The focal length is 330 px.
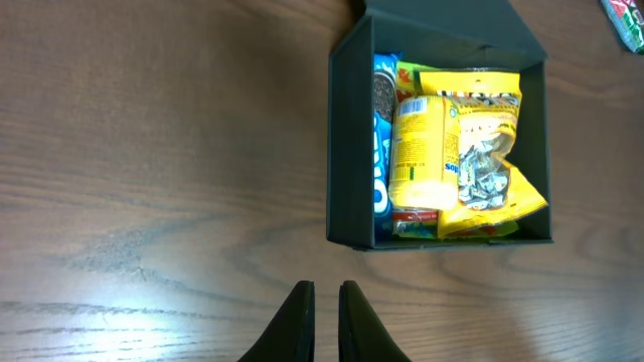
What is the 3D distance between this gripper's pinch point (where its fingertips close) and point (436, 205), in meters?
0.193

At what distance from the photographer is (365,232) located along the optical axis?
0.244m

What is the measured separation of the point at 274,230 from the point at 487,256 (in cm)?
25.2

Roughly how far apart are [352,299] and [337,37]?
0.303 m

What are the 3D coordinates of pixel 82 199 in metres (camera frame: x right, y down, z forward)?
(-0.181, 0.013, 0.241)

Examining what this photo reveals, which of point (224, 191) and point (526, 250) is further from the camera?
point (526, 250)

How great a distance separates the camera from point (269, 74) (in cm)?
30.0

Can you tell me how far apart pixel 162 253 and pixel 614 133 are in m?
0.618

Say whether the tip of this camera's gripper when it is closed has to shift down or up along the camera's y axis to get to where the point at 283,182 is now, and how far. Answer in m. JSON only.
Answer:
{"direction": "up", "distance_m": 0.033}

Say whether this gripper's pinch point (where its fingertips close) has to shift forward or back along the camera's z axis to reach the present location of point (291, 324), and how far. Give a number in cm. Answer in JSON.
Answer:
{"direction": "back", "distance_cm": 2.8}

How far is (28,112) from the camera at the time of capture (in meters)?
0.234

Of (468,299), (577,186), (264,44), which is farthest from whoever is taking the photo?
(577,186)

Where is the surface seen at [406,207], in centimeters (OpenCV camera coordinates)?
(6.8, 2.2, 27.7)

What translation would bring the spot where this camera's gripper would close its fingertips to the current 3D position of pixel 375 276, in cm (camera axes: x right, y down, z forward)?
(5.1, 6.0, 22.8)

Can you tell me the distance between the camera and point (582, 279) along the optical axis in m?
0.432

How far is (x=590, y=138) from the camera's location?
0.461 m

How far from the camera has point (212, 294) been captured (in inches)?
10.59

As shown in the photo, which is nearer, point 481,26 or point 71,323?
point 71,323

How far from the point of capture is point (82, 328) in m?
0.236

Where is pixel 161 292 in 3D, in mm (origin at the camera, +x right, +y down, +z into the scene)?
(-129, 87, 255)

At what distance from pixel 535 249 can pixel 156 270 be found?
424 mm

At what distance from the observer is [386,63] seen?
291 millimetres

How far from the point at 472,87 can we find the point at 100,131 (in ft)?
1.087

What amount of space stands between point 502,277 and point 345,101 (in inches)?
11.10

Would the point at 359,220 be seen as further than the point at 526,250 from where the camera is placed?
No

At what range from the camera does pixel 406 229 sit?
0.990 feet

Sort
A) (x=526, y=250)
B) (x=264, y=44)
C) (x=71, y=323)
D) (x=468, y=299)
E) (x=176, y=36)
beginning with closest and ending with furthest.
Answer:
(x=71, y=323)
(x=176, y=36)
(x=264, y=44)
(x=468, y=299)
(x=526, y=250)
